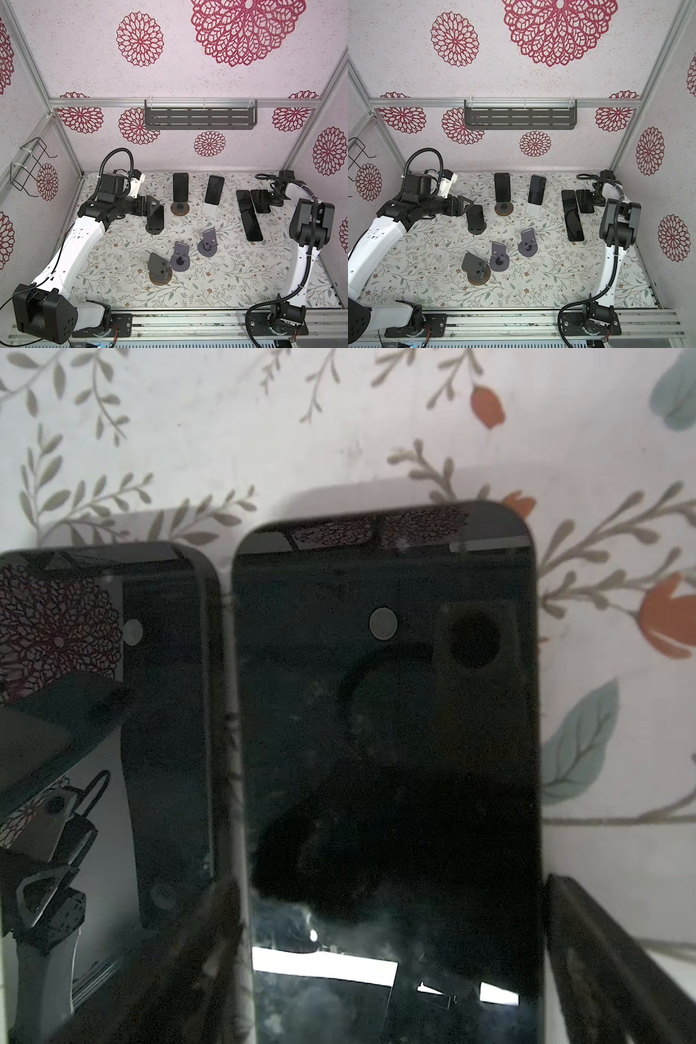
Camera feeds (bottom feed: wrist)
<question>Please check if the fingers are aligned to the phone at (388, 723) within 0.014 meters.</question>
<answer>Nope</answer>
<question>What distance along the pointing axis separates the jaws from the phone at (388, 723)?</question>
<answer>0.015 meters</answer>
